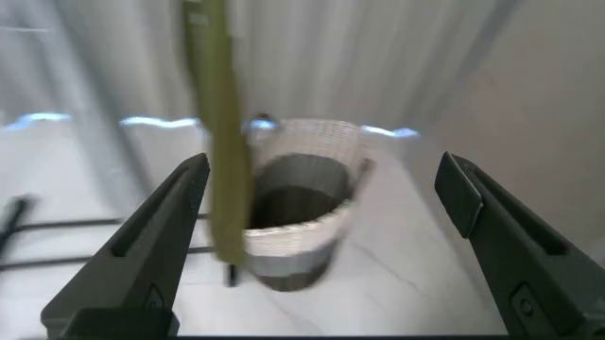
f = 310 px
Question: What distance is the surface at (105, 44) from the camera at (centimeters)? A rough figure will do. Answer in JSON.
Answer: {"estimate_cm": 119}

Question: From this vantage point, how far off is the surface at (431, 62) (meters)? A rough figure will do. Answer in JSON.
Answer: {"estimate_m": 1.47}

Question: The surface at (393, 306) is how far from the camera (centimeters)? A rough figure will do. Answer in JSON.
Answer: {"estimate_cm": 108}

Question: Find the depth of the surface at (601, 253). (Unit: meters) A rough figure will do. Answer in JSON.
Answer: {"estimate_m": 0.81}

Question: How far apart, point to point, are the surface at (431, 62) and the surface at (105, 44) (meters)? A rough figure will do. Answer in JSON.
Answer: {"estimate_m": 1.43}

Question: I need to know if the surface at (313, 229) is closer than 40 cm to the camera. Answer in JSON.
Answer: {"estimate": false}

